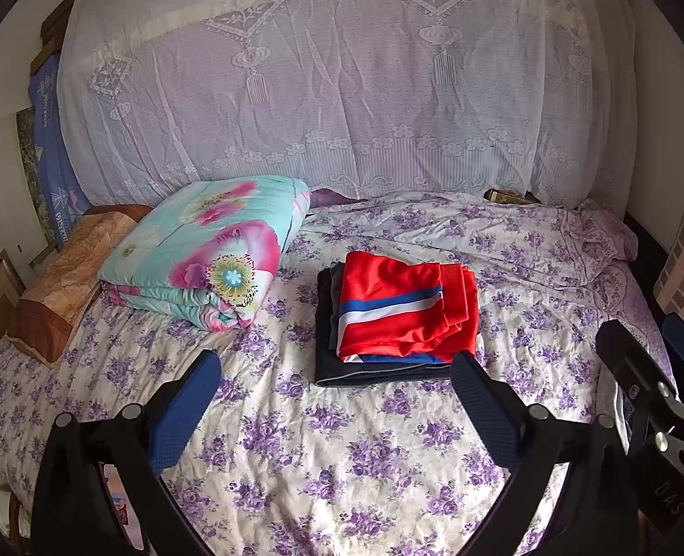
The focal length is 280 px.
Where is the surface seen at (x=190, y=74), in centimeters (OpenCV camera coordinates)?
(-37.8, -51.2, 48.8)

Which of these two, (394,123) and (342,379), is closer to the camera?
(342,379)

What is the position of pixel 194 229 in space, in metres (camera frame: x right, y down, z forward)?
(-0.306, -0.100, 0.520)

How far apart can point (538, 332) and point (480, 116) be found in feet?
1.559

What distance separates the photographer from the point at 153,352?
411 millimetres

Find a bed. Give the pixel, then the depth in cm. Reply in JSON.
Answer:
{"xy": [337, 455], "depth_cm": 31.5}

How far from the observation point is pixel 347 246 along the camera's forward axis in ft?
2.089

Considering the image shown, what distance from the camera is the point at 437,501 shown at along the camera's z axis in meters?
0.253

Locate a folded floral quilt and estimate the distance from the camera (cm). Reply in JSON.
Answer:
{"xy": [205, 254], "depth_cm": 45.3}

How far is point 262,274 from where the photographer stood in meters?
0.482

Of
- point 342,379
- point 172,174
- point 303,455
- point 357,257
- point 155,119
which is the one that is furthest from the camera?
point 172,174

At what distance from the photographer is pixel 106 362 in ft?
1.216

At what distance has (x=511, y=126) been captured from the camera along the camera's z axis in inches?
19.02

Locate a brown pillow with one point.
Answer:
(64, 286)

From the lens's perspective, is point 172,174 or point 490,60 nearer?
point 490,60

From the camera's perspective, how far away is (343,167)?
67.5 centimetres

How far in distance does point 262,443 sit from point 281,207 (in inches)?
18.50

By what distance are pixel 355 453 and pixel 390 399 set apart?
9.5cm

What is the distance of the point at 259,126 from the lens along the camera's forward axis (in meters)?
0.605

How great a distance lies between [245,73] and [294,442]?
2.468ft
